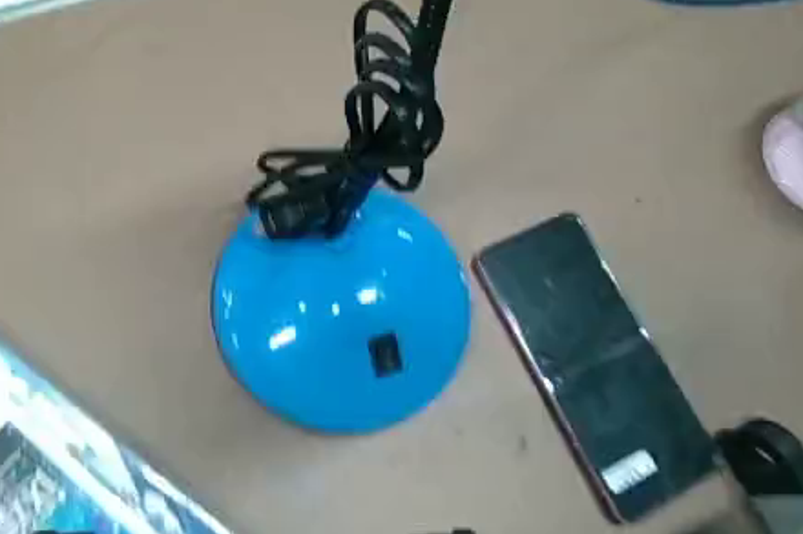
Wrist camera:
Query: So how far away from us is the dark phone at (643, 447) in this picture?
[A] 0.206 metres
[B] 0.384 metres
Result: [B]
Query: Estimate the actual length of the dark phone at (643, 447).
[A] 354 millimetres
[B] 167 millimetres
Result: [B]
